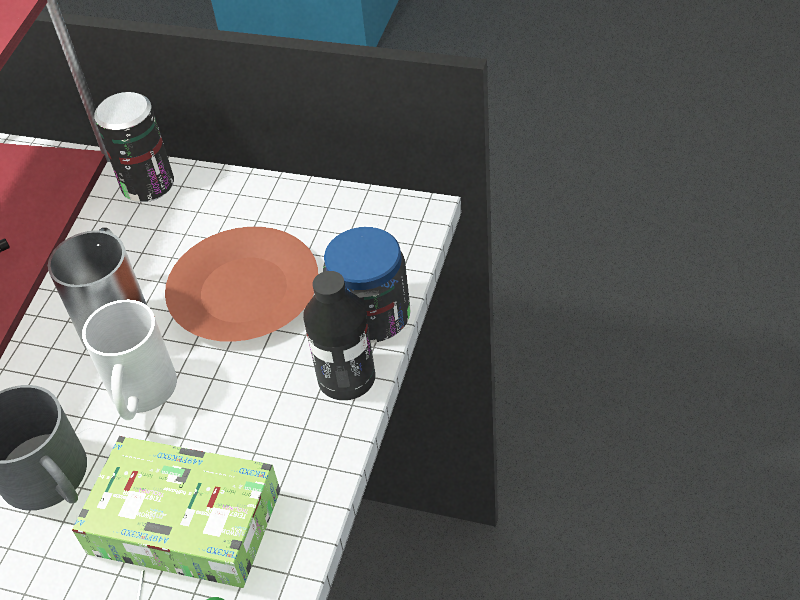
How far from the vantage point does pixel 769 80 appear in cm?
282.9

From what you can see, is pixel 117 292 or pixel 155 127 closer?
pixel 117 292

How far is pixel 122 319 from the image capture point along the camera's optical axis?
112.1 centimetres

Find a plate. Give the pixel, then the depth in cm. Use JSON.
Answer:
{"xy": [241, 284], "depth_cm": 123.0}

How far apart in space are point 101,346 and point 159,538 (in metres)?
0.237

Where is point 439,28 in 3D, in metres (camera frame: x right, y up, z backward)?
(0.111, 0.763, -3.090)

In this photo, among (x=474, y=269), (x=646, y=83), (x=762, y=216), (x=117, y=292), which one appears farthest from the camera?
(x=646, y=83)

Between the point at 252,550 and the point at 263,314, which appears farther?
the point at 263,314

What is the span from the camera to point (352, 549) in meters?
2.041

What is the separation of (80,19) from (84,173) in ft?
0.663

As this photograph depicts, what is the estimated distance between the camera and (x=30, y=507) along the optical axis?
1057mm

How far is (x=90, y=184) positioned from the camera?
1355mm

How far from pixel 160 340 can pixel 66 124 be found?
56.9 cm

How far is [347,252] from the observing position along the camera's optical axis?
1117 millimetres

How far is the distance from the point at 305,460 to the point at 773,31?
2353mm

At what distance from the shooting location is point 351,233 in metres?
1.134

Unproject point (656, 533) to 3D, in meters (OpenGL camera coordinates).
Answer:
(0.470, -0.427, -2.013)

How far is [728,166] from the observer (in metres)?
2.632
